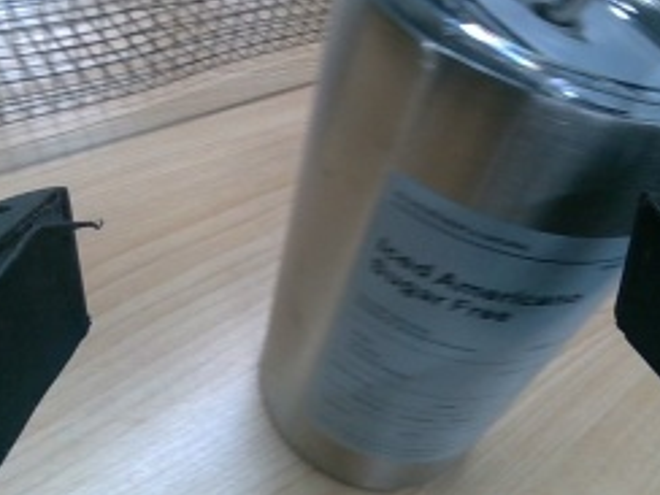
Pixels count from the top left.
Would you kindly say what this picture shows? It shows a silver-coloured cylindrical container labelled as a sugar-free iced Americano, standing on a wooden surface between two dark gripper fingers.
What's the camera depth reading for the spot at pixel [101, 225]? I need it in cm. 26.5 cm
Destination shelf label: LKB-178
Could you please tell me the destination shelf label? The destination shelf label is LKB-178.
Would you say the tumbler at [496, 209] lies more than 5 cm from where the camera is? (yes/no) yes
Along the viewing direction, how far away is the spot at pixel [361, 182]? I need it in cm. 12.5 cm
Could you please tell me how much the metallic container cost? Sorry, the photo can't show its price.
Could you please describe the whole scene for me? A shiny metallic cylindrical container with a printed label stands on a light wood-grain surface. Dark gripper fingers show at the left and right edges, and a dark mesh is visible at the top left. The picture is slightly blurry.
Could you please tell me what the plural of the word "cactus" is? The plural of "cactus" is "cacti", though "cactuses" is also accepted.
